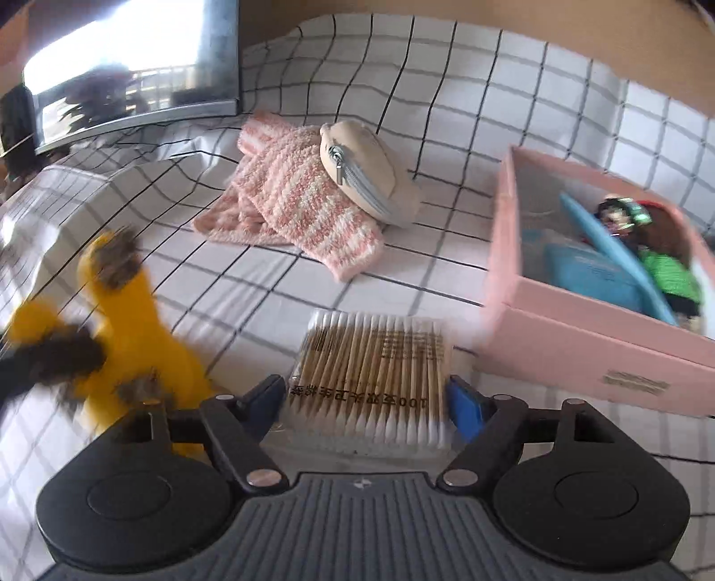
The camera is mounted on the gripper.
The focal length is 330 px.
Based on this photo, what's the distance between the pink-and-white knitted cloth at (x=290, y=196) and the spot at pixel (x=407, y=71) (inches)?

7.5 inches

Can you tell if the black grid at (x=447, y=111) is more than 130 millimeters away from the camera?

Yep

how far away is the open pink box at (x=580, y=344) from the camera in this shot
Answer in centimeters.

13.8 centimeters

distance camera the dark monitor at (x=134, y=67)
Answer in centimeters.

27.6 centimeters

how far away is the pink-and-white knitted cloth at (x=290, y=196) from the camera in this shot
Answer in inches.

9.9 inches

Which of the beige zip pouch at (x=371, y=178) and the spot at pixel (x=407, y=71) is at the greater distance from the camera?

The spot at pixel (x=407, y=71)

